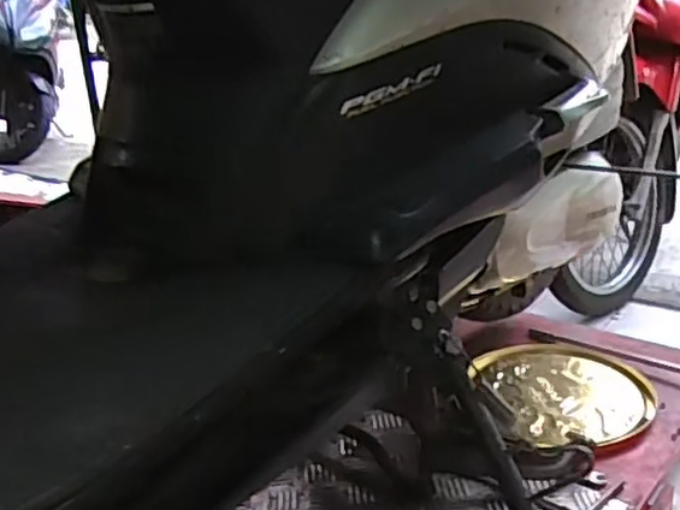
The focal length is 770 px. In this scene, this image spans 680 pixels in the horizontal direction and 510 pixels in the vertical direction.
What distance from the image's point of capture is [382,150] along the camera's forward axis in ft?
2.071

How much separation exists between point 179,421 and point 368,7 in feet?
1.152

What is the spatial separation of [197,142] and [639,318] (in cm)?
156.7

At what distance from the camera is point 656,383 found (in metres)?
1.057

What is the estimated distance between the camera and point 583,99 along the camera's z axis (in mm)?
726

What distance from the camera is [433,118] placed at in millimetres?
647

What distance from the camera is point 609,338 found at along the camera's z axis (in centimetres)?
120.3

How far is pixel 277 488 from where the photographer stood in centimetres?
91.1

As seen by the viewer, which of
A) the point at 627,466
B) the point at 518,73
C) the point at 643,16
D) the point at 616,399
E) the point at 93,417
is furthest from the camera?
the point at 643,16

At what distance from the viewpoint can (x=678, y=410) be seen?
3.277 feet

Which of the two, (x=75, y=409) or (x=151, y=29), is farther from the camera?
(x=151, y=29)

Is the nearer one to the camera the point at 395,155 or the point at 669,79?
the point at 395,155

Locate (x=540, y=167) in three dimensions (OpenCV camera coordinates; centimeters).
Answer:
(17.9, -7.8, 68.2)

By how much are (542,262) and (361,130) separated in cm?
37.3

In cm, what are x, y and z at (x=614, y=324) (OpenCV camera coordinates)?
(67.3, 17.0, 188.0)

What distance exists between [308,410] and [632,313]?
1619mm

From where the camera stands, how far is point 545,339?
1208 mm

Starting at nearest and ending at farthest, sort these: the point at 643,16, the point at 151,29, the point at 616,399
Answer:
the point at 151,29, the point at 616,399, the point at 643,16

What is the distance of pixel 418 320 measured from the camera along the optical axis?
0.656 meters

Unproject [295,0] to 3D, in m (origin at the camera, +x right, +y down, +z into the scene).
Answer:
(-0.035, -0.199, 0.600)

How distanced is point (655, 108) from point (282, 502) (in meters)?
1.423

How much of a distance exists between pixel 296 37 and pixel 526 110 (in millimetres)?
239

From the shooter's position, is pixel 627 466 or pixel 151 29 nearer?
pixel 151 29
